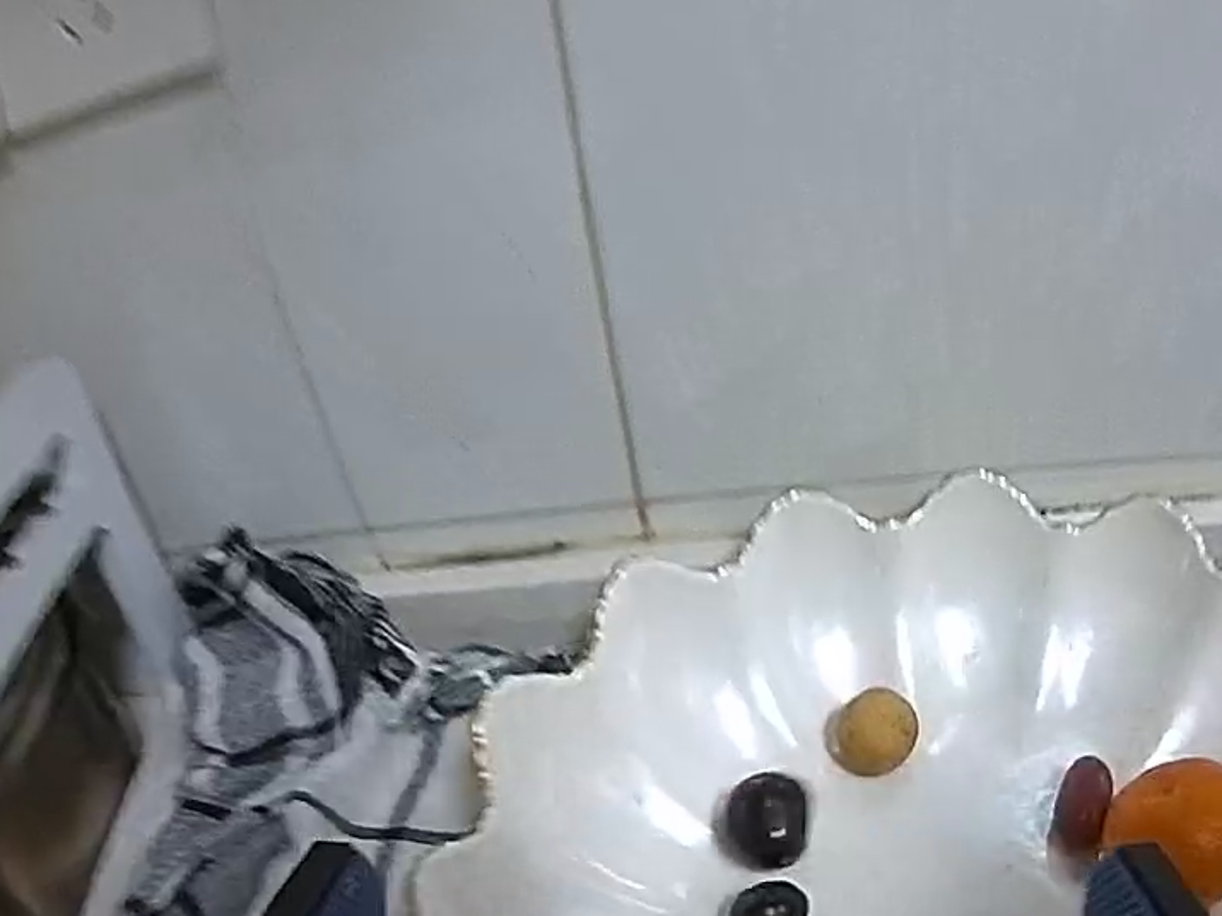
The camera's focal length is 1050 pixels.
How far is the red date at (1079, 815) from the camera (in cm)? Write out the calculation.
Physical span ≈ 3.2 cm
Edges: (1067, 859), (1095, 758)
Span in the image = √((1095 − 1067)² + (859 − 758)²) = 105 px
Distance from the camera = focal length × physical span ÷ span in the image = 1050 × 3.2 ÷ 105 = 32.0 cm
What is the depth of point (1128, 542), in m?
0.336
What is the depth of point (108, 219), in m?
0.299
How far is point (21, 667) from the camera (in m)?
0.285
